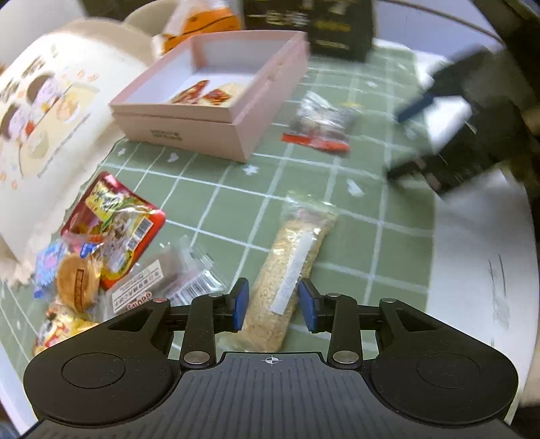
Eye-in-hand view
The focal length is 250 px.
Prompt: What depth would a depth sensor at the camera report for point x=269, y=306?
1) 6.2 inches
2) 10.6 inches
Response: 1

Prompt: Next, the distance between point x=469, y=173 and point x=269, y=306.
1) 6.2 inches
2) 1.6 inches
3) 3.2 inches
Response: 1

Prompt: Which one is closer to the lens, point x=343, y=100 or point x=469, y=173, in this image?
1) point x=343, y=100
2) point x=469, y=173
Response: 2

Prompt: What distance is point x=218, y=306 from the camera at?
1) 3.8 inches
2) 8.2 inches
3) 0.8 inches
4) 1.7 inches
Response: 1

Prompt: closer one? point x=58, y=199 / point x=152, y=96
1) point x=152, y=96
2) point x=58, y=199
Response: 2

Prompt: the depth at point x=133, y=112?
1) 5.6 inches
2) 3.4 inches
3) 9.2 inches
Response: 3

